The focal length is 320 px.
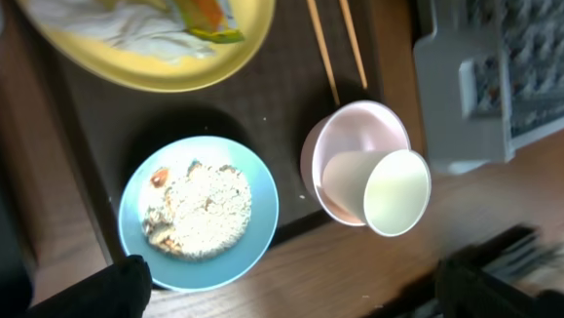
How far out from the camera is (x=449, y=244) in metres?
0.438

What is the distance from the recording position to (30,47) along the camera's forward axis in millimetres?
226

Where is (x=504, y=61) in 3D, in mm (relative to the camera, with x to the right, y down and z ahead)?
(217, -95, 300)

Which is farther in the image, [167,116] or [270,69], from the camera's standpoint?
[270,69]

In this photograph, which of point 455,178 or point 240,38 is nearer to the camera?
point 240,38

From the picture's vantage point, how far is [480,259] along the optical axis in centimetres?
45.8

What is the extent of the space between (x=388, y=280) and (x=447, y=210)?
5.22 inches

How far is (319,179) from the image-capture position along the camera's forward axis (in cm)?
32.5

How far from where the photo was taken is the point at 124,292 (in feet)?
0.276

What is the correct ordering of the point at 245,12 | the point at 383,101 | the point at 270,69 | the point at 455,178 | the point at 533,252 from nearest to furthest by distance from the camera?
the point at 245,12
the point at 270,69
the point at 383,101
the point at 455,178
the point at 533,252

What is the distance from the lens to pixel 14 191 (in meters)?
0.228

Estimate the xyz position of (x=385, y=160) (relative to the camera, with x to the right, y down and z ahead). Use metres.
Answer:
(0.088, 0.001, 0.265)

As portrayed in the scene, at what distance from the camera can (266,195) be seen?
27.9cm

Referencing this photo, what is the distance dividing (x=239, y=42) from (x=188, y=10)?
0.047 metres

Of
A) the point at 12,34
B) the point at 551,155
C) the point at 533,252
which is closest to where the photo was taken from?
the point at 12,34

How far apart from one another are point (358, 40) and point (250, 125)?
0.155 metres

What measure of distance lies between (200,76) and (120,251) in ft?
0.519

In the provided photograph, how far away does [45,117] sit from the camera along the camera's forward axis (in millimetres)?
233

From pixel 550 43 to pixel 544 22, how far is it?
0.033m

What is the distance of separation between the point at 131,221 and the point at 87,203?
1.56 inches

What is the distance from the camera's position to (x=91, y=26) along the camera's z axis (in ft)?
0.720

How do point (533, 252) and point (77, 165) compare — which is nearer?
point (77, 165)

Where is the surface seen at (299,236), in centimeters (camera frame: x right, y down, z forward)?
(1.9, 8.2, 33.3)
